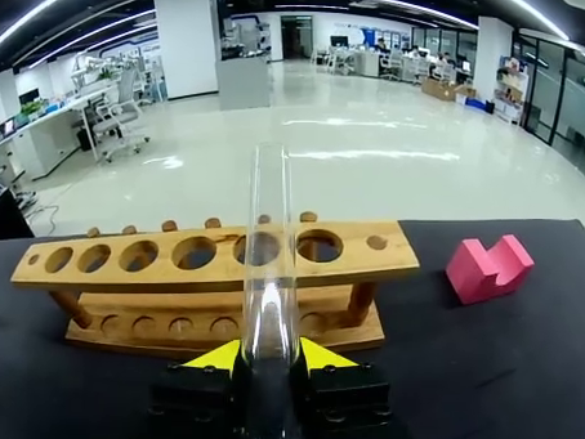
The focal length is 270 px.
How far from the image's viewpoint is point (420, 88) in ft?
16.247

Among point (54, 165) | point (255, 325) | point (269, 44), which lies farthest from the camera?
point (269, 44)

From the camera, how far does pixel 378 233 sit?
0.434ft

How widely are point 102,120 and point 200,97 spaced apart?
2.108 metres

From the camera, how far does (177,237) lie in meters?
0.129

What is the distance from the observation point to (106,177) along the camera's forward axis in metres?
2.058

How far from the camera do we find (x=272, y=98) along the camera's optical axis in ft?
11.954

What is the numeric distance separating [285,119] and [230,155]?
42.67 inches

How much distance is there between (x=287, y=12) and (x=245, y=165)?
16.275ft

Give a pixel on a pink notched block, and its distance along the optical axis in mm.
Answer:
(489, 267), 172 mm

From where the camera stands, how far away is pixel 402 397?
0.441 ft

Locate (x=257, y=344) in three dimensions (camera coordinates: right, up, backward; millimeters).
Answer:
(-12, -44, -89)

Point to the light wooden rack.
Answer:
(142,256)

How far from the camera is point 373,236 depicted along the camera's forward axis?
13.1cm

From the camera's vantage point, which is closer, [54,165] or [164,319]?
[164,319]

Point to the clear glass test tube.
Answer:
(267, 267)

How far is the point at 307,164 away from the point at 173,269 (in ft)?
6.816

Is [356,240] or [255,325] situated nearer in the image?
[255,325]

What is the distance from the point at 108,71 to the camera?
3.097 meters

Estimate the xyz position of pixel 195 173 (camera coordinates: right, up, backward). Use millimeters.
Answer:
(-755, 374, -2022)
